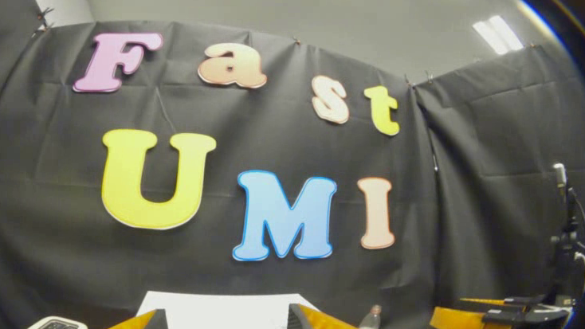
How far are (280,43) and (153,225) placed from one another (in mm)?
998

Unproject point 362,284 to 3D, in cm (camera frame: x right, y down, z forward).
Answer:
(30.1, 50.6, 86.9)

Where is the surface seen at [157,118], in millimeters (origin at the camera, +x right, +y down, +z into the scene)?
(-417, -181, 719)

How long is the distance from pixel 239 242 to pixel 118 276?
1.252 feet

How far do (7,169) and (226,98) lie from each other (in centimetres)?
79.7

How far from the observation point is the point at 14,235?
0.36 metres

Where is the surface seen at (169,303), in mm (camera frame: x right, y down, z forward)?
(-266, 363, 450)

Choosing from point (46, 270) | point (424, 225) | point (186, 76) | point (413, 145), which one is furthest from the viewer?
point (413, 145)

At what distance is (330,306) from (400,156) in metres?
0.81

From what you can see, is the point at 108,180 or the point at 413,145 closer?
the point at 108,180

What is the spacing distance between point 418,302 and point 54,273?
1427 millimetres

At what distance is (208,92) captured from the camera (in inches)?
32.60

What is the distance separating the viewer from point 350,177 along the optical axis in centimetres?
97.8

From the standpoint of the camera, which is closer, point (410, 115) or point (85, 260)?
point (85, 260)

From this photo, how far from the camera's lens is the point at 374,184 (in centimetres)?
101.2

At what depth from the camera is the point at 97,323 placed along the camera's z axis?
1.393 ft

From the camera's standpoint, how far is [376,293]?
882 millimetres

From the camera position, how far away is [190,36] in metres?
0.88

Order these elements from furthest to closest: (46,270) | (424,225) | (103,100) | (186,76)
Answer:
(424,225) > (186,76) > (103,100) > (46,270)

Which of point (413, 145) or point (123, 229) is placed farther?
point (413, 145)

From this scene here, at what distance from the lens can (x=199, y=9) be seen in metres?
1.67

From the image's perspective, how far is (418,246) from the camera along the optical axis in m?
1.02

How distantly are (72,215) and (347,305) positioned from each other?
100.4cm
